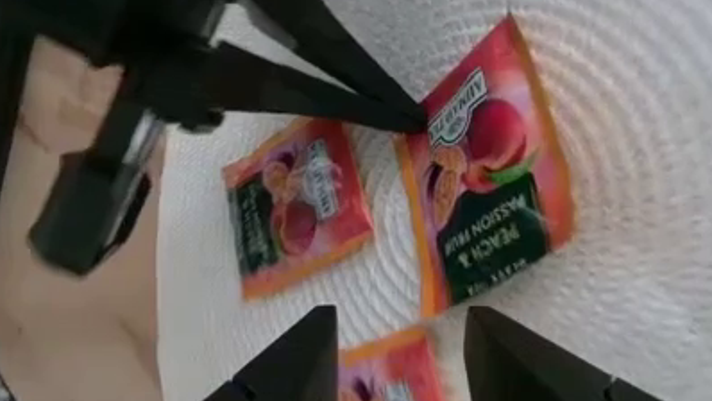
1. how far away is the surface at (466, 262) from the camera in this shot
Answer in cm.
18.7
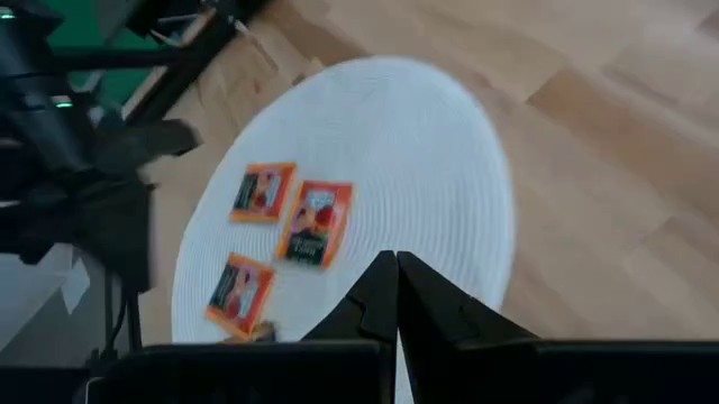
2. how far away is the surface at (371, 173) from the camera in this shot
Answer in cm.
31.3
